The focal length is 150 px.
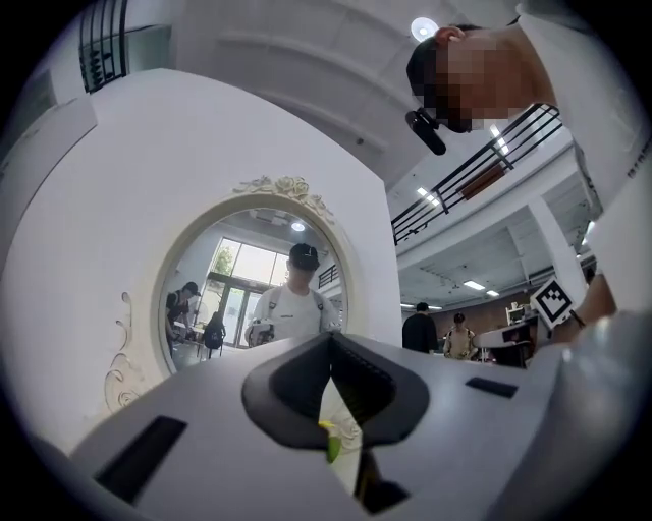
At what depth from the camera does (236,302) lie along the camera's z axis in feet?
1.050

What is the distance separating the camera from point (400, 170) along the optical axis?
3.650 meters

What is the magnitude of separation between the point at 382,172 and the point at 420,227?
2.326 meters

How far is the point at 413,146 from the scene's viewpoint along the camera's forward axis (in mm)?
3209

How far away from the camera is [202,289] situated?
0.294 meters

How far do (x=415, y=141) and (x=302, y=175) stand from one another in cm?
448.8

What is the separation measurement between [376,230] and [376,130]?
436.0cm

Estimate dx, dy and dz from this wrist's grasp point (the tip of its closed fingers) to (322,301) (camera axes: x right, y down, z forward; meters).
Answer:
(-0.021, 0.060, 0.292)

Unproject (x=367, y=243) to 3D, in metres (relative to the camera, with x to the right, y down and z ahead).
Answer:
(0.148, -0.059, 0.556)

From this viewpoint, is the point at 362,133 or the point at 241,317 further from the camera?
the point at 362,133

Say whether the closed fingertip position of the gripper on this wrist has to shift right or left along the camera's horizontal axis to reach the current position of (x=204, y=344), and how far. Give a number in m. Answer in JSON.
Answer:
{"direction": "left", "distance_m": 0.272}

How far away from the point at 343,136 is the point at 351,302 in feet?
15.507

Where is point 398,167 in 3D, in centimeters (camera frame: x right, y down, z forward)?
(199.1, -257.3, 367.5)

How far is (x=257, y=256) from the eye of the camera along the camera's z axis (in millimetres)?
383

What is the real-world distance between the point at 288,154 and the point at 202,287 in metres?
0.585

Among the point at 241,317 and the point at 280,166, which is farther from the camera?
the point at 280,166

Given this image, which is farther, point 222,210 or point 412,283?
point 412,283

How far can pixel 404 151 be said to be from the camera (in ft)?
11.130

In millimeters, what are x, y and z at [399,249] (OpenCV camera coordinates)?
(1444, -194, 2885)

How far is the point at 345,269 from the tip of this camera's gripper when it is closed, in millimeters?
326

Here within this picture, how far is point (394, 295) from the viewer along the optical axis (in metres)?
0.530

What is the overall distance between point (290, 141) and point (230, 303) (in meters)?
0.715

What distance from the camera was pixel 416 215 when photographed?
303.0cm

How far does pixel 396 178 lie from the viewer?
3781 millimetres

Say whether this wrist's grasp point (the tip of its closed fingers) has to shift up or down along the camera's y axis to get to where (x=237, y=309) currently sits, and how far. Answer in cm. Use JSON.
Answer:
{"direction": "down", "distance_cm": 6.3}

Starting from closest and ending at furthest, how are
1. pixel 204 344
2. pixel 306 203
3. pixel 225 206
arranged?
pixel 204 344 < pixel 225 206 < pixel 306 203

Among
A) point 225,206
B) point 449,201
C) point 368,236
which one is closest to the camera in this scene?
point 225,206
